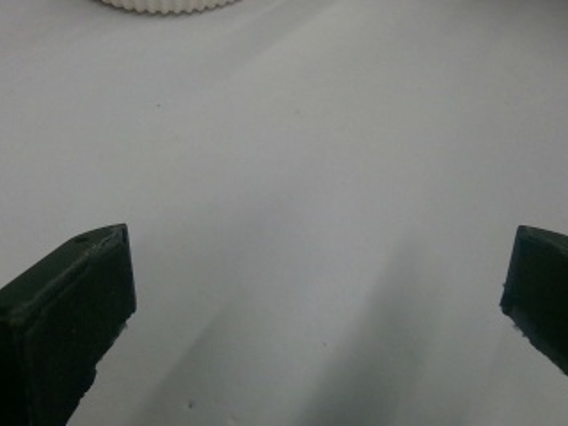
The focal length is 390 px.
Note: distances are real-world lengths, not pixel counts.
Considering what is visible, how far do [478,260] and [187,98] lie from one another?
15.0 centimetres

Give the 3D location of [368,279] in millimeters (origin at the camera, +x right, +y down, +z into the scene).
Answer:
(31, 25, 142)

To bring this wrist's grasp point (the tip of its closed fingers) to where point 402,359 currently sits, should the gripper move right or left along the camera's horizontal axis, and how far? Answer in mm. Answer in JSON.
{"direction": "right", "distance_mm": 29}

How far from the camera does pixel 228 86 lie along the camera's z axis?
0.20m

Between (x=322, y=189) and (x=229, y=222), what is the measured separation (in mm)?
42

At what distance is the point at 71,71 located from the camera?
19.2 centimetres

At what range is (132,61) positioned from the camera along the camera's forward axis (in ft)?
0.66

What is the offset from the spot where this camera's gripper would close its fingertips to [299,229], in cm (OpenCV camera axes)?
(-0.4, -0.1, 3.8)

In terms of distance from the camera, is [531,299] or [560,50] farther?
[560,50]

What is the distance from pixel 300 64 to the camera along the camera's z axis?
0.22 metres

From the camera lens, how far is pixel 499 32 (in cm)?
26.0

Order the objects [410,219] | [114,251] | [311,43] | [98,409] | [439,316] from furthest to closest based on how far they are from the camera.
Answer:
[311,43], [410,219], [439,316], [98,409], [114,251]

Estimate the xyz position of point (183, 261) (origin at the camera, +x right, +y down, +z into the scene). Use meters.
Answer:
(-0.036, 0.018, 0.139)

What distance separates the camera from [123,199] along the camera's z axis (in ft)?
0.50

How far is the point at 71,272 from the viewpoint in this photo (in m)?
0.07

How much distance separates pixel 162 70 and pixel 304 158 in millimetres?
92

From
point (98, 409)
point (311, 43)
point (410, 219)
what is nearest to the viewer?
point (98, 409)

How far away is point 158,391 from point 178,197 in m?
0.07

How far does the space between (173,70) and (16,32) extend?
0.291 feet

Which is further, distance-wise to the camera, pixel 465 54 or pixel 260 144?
pixel 465 54

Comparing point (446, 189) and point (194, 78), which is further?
point (194, 78)

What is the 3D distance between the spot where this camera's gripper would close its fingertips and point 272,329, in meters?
0.04

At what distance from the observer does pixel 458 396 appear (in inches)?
4.77

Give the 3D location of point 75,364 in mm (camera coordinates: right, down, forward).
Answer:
(-38, 28, 70)

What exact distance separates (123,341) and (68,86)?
0.435 feet

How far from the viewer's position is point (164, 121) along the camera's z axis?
7.04 inches

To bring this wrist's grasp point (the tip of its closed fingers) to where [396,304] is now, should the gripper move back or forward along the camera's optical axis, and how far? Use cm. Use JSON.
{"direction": "forward", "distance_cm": 2.4}
